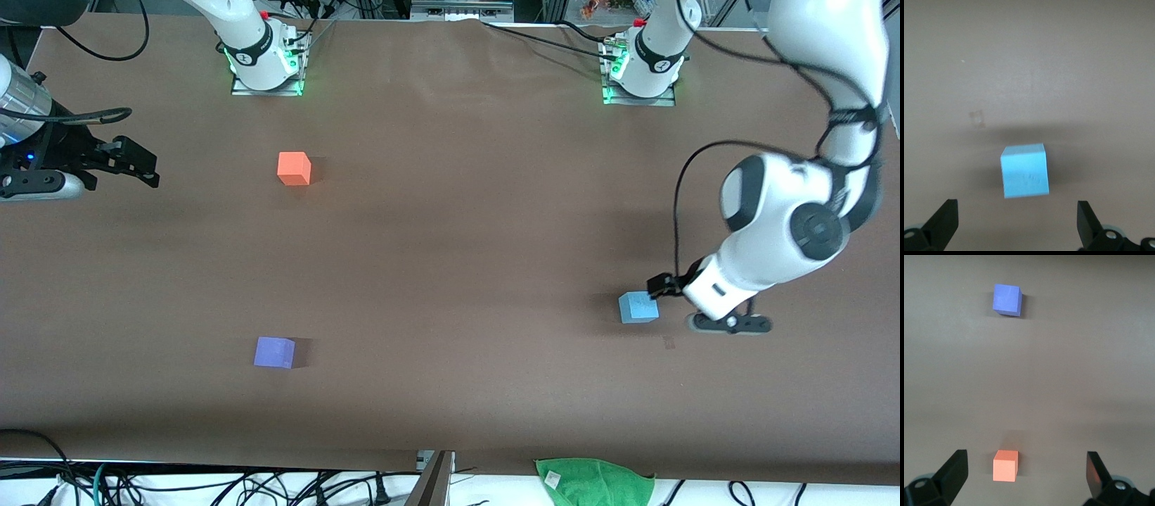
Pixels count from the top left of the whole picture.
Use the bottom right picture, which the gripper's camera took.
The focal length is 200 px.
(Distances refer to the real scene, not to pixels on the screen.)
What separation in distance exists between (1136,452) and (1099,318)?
0.410 m

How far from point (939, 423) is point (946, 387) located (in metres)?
0.112

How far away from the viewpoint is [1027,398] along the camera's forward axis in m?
0.584

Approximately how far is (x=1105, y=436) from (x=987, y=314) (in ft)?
1.585

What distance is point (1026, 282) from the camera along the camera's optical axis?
1.773 ft

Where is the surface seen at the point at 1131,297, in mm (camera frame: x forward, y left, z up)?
(525, -275, 223)

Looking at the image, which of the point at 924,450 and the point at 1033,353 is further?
the point at 924,450

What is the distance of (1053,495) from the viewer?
620 millimetres

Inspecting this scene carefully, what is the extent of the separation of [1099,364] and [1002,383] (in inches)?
10.95

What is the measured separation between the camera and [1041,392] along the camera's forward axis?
1.898 feet

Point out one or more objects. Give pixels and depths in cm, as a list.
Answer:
- orange block (1005, 465): 55.2 cm
- purple block (1007, 299): 49.4 cm

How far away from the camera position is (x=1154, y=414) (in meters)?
0.562

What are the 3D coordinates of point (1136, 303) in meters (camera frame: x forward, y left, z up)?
(0.526, -0.288, 0.207)

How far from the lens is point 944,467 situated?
12.9 cm

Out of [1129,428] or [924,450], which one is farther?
[924,450]

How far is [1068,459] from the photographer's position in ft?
1.970

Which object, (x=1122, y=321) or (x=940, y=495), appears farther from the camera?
(x=1122, y=321)

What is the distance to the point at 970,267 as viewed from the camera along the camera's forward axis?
21.51 inches
